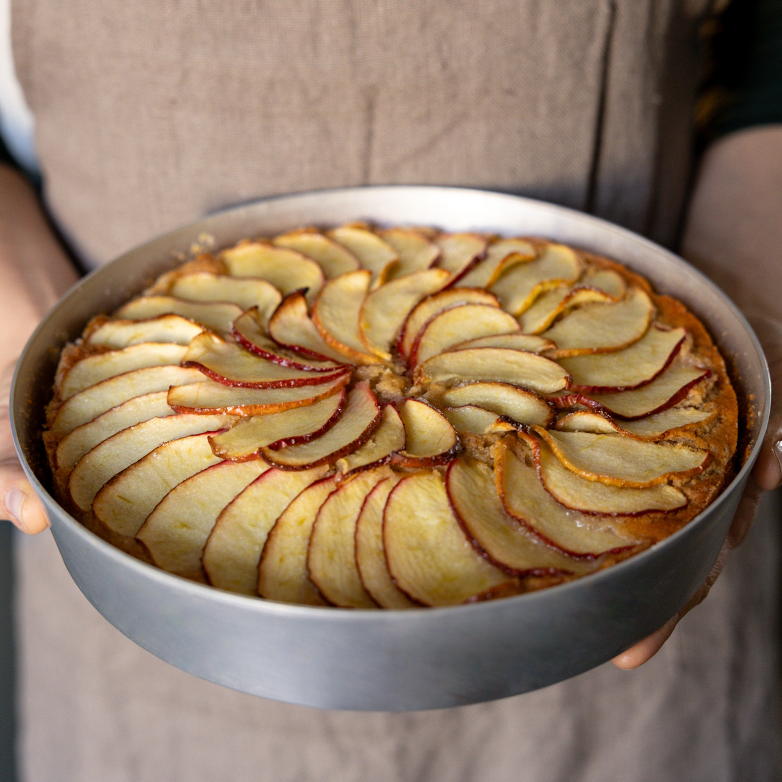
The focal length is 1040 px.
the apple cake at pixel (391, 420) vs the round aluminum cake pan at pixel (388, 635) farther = The apple cake
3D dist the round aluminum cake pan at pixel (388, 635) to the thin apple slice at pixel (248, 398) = 0.118 meters
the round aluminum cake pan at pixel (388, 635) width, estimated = 0.215 meters
